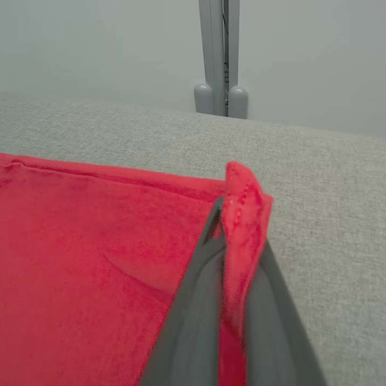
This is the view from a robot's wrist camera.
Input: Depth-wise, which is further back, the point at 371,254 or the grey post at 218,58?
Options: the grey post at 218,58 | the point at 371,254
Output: the grey post at 218,58
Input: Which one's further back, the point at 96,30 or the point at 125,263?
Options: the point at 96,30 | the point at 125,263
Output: the point at 96,30
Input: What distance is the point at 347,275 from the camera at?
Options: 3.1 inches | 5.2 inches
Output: 5.2 inches
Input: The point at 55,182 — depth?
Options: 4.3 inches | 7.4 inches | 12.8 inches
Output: 7.4 inches
